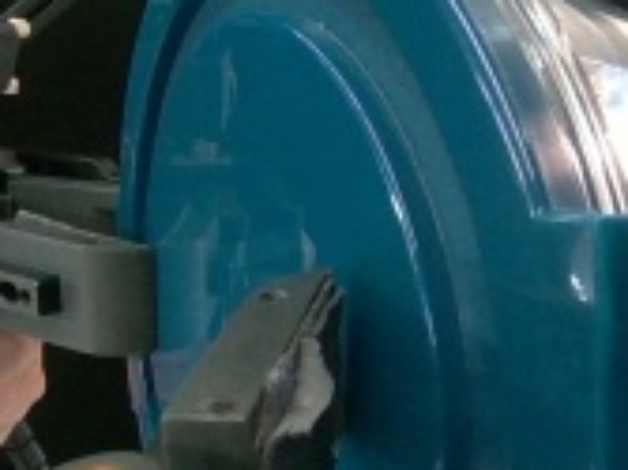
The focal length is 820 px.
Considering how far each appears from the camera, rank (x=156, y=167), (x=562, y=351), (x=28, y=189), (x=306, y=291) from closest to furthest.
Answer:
1. (x=562, y=351)
2. (x=306, y=291)
3. (x=156, y=167)
4. (x=28, y=189)

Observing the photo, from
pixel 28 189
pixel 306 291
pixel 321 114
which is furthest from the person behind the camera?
pixel 28 189

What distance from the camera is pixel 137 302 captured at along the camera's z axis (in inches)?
7.33

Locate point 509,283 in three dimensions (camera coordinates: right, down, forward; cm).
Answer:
(2.0, 0.5, 8.1)

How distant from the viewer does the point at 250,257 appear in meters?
0.159

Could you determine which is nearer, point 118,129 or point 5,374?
point 5,374

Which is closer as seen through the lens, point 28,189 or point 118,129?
point 28,189

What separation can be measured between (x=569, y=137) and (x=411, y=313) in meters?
0.027

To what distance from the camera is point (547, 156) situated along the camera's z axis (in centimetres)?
8.0

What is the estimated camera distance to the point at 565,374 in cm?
7.4

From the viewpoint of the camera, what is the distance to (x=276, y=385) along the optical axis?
79mm

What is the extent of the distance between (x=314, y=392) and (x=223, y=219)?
0.290ft

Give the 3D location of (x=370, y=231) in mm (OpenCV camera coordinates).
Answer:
(7, 0, 103)

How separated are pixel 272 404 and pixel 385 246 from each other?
27 mm

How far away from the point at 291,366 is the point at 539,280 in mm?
27

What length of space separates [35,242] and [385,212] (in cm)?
11.1

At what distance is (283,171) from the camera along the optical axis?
13.8 centimetres

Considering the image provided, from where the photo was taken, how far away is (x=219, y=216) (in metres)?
0.172

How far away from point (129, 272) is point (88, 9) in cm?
101.1

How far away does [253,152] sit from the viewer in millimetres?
152

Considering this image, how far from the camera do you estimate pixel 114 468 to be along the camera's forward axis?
7.4 cm

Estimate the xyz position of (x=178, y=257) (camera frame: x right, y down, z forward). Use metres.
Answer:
(-0.029, 0.005, 0.190)

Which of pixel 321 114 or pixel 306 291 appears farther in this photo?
pixel 321 114
